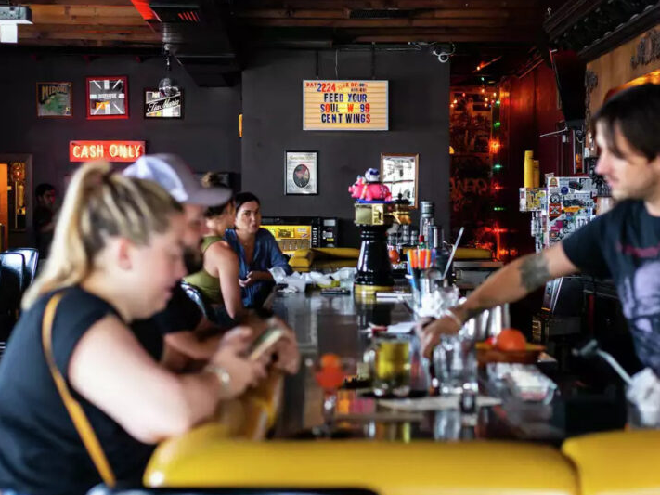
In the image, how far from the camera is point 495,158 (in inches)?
586

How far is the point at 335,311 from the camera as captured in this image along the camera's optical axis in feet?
12.9

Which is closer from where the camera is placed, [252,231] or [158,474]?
[158,474]

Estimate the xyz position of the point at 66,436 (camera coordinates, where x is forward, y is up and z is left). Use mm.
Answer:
(1567, -341, 474)

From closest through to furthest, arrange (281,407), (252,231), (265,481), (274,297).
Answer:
(265,481), (281,407), (274,297), (252,231)

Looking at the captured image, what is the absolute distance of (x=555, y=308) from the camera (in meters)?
6.08

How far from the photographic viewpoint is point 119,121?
13.1 m

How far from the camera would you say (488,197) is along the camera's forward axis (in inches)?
587

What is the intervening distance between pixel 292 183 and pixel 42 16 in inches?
141

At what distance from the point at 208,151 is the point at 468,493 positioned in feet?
40.1

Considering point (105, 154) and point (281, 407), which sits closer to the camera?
point (281, 407)

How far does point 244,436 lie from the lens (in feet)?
4.81

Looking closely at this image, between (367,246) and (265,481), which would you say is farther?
(367,246)

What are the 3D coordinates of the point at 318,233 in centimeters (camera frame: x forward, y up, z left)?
(1097, 18, 14)

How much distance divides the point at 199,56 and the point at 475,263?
427 centimetres

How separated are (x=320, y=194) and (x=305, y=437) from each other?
9.63m

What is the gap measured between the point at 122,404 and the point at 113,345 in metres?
0.10

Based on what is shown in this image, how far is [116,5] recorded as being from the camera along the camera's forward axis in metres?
9.45

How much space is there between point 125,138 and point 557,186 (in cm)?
734

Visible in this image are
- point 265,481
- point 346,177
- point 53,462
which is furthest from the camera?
point 346,177

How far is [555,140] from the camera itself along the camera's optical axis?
38.3ft

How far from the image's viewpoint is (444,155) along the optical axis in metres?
11.2

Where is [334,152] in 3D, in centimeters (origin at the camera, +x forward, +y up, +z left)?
(1123, 124, -6)
